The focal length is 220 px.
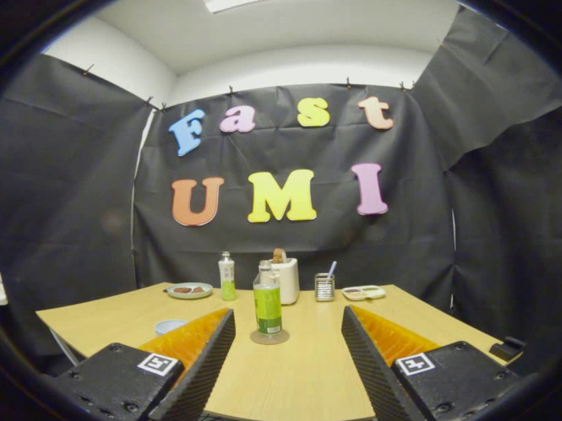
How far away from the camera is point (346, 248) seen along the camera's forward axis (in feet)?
3.23

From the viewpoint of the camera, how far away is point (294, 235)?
102.9 centimetres

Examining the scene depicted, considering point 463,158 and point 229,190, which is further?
point 229,190

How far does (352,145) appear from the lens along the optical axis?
108.0 centimetres

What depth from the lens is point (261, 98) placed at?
124.3 cm

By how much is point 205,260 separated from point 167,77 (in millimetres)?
2151

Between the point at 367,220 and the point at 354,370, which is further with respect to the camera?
the point at 367,220

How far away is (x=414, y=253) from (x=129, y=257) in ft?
5.29

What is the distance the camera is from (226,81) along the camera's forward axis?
1.55 m

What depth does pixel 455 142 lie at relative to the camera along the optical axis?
752 millimetres

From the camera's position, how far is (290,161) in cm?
111.4

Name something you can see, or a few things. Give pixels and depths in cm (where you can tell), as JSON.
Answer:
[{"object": "little pale cup", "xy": [170, 326]}, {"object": "flat tray", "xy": [363, 292], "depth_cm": 73.9}, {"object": "bottle", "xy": [268, 304], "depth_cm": 45.7}, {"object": "green plate", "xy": [189, 290]}, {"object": "round coaster", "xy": [266, 340], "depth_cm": 41.3}, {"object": "small metal holder", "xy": [324, 286], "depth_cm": 74.0}]

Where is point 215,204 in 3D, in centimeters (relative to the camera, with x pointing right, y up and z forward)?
(-34.4, 4.2, 112.2)

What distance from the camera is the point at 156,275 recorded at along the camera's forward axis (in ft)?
3.60

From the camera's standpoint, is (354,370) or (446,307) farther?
(446,307)

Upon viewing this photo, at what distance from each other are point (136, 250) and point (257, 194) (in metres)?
0.88

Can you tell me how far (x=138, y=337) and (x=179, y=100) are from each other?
6.322 feet

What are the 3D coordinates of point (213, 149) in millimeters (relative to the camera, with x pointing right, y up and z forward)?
(-398, 419, 1204)
